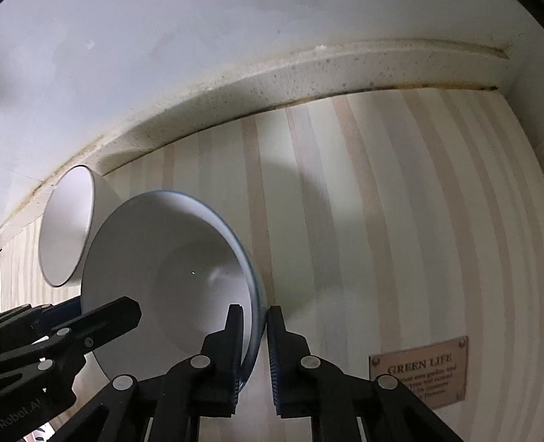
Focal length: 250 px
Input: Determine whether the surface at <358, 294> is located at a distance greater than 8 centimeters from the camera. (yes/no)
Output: Yes
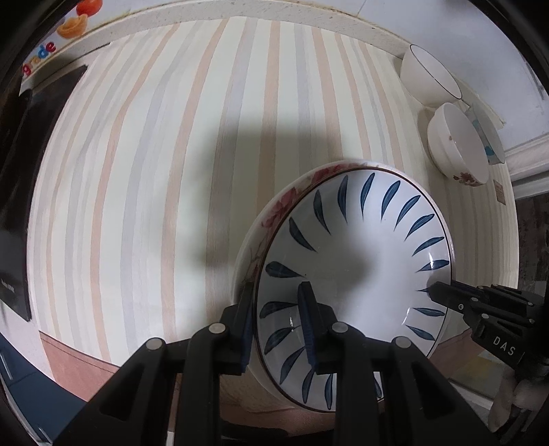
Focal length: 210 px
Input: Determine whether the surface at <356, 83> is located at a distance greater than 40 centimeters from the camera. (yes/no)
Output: No
